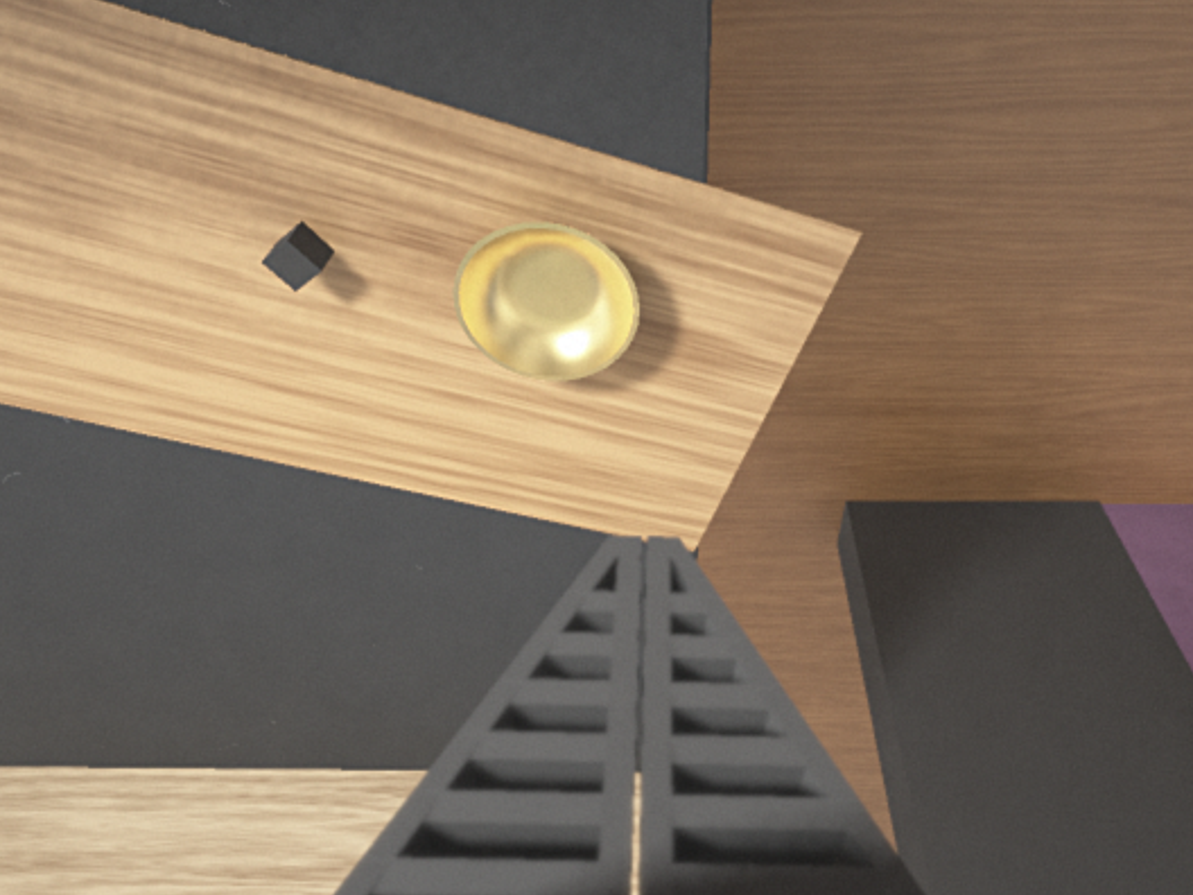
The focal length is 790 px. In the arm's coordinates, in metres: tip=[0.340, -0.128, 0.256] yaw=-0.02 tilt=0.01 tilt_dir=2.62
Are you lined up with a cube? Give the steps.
Cube: at (299, 256)
Spot straight below the gripper: (664, 12)
Error right in the picture ~ -0.174 m
Error up in the picture ~ -0.107 m
Picture right, in the arm's axes = (cos(yaw), sin(yaw)) = (cos(-0.02), sin(-0.02)) = (1.000, -0.020)
Picture up, in the arm's axes = (-sin(yaw), cos(yaw)) = (0.020, 1.000)
Move = error right * picture right + error up * picture up = -0.174 * (1.000, -0.020) + (-0.107) * (0.020, 1.000) = (-0.176, -0.104) m
Target = tip + move = (0.340, -0.128) + (-0.176, -0.104) = (0.164, -0.232) m
Length of the move = sqrt((-0.176)**2 + (-0.104)**2) = 0.204 m
Lined up (within 0.02 m)? 0.204 >= 0.02, so no
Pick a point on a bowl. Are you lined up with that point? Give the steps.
Bowl: at (545, 301)
Spot straight below the gripper: (664, 12)
Error right in the picture ~ -0.058 m
Error up in the picture ~ -0.139 m
Picture right, in the arm's axes = (cos(yaw), sin(yaw)) = (cos(-0.02), sin(-0.02)) = (1.000, -0.020)
Picture up, in the arm's axes = (-sin(yaw), cos(yaw)) = (0.020, 1.000)
Move = error right * picture right + error up * picture up = -0.058 * (1.000, -0.020) + (-0.139) * (0.020, 1.000) = (-0.061, -0.138) m
Target = tip + move = (0.340, -0.128) + (-0.061, -0.138) = (0.279, -0.266) m
Length of the move = sqrt((-0.061)**2 + (-0.138)**2) = 0.151 m
Lined up (within 0.02 m)? 0.151 >= 0.02, so no
